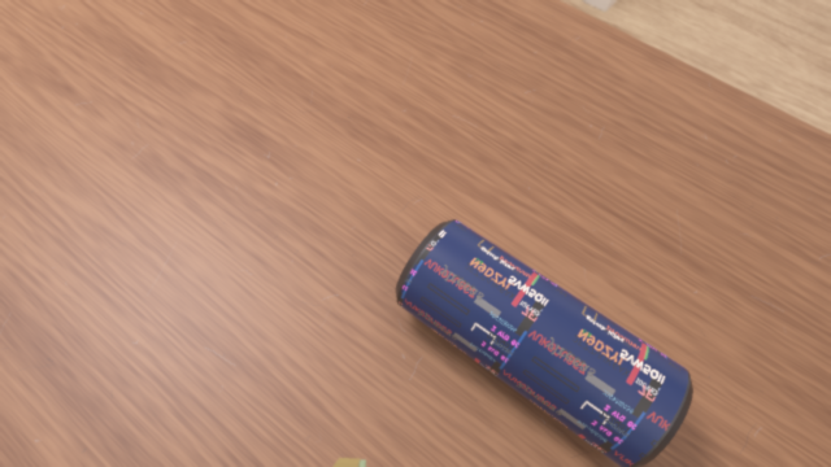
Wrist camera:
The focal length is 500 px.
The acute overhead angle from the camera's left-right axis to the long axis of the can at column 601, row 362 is 36°.
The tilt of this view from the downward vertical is 32°.
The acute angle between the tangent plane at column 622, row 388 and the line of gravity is 69°.
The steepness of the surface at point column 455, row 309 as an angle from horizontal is 51°.
